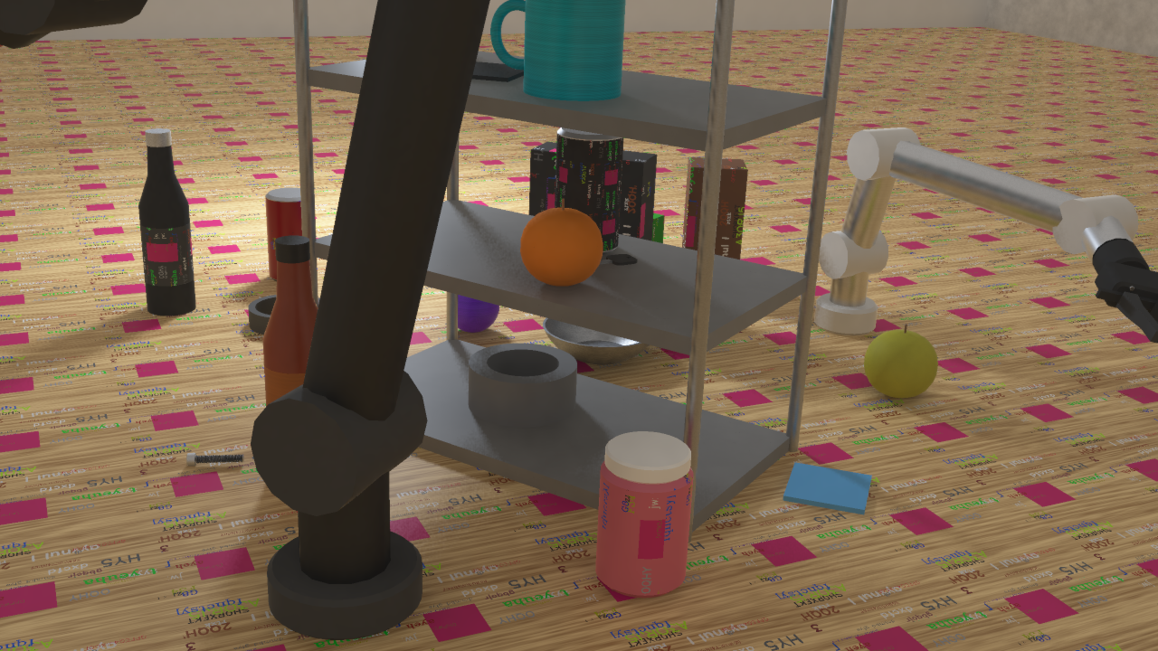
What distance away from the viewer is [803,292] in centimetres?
119.4

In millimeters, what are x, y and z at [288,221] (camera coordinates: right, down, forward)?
(-394, -142, 1663)

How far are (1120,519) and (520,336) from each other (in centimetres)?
71.9

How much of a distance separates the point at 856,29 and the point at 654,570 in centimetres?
447.0

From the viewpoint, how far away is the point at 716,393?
4.564ft

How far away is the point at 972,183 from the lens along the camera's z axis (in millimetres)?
1427

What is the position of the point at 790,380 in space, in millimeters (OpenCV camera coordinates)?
(248, 64, 1438)

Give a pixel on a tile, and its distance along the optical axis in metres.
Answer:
[828, 488], 1.171 metres

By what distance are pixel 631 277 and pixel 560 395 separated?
0.162 m

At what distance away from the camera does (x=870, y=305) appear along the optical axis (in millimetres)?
1599

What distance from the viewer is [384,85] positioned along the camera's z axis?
0.777m

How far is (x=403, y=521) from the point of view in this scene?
1.091 m

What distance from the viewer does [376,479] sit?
0.914 meters

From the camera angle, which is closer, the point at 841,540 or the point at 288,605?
the point at 288,605

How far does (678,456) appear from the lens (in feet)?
3.174

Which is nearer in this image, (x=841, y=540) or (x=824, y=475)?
(x=841, y=540)

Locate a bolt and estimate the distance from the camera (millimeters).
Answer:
[213,458], 1174 millimeters

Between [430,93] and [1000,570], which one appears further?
[1000,570]

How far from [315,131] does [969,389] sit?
66.71 inches
